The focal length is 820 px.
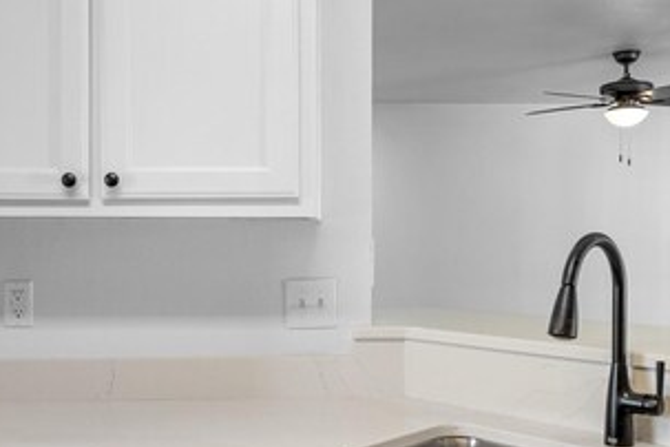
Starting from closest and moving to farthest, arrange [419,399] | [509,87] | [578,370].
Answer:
[578,370], [419,399], [509,87]

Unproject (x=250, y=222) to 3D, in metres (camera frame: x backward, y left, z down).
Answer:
(-1.96, 0.20, 0.00)

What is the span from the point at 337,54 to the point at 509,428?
0.97 metres

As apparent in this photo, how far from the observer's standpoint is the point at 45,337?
76.4 inches

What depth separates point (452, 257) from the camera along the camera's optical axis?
275 inches

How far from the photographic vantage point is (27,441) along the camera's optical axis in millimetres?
1515

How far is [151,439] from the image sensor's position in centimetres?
152

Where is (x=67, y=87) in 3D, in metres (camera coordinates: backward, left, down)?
(-1.65, 0.52, -0.26)

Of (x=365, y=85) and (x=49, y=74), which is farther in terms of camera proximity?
(x=365, y=85)

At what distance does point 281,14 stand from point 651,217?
6167 millimetres

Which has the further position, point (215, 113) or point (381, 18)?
point (381, 18)

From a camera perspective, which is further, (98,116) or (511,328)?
(511,328)

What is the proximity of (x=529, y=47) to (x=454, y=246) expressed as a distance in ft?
7.23

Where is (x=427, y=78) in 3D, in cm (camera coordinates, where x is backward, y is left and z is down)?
(-614, -69, -106)

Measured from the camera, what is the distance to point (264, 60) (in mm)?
1673

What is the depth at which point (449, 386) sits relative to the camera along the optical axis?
1.84 m

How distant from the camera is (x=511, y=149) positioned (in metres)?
7.08

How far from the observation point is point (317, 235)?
1981 mm

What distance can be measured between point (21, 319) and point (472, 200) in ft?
17.9

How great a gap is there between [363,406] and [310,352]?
205 millimetres

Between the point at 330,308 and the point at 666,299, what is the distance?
592 cm

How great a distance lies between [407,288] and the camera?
7001 millimetres

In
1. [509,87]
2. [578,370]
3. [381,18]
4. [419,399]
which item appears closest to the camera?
[578,370]
